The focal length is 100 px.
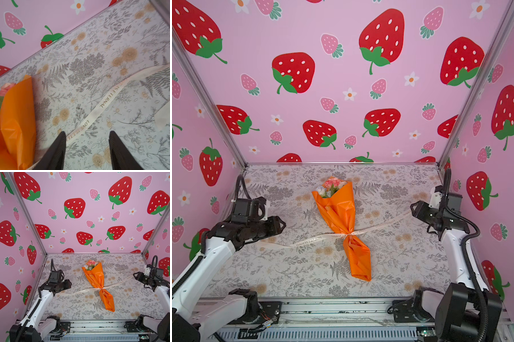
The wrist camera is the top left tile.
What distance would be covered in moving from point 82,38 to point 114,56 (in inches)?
6.72

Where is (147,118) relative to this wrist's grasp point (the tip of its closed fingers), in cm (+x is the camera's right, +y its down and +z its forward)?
(14.7, 2.7, 12.9)

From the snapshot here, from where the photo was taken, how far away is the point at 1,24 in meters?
0.415

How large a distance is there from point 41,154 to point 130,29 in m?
0.493

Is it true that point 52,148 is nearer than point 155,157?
Yes

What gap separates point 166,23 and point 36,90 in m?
0.526

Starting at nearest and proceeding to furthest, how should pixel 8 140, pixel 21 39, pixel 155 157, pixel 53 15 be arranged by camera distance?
pixel 155 157
pixel 8 140
pixel 53 15
pixel 21 39

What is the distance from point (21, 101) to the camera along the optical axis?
1.099 ft

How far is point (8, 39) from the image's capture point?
475 mm

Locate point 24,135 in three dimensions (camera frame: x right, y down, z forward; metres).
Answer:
(-0.184, 0.145, 0.300)

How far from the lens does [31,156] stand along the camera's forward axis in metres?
0.307

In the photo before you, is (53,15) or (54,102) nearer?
(54,102)

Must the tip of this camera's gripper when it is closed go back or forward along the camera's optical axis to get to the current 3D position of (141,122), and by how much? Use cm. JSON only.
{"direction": "forward", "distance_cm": 13.2}

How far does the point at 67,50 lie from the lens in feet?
1.380

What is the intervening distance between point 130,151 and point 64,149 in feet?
0.661

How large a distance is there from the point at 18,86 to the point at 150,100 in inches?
16.24

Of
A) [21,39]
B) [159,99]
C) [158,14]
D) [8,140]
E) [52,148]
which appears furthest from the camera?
[21,39]

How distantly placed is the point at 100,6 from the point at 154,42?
11.07 inches

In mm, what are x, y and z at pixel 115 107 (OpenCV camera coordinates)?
(85, 58, 265)

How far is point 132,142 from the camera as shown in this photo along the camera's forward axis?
0.226 meters

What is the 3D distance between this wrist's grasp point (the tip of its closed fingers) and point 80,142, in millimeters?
218

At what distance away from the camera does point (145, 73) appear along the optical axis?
0.253 meters

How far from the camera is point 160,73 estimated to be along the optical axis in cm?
23.7

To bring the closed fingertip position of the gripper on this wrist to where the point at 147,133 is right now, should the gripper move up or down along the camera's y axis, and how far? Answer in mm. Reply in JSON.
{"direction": "down", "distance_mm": 55}

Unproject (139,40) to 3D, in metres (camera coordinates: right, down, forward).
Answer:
(0.168, -0.130, 0.287)

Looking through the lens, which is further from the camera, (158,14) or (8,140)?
(8,140)

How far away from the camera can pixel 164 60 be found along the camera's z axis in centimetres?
24.1
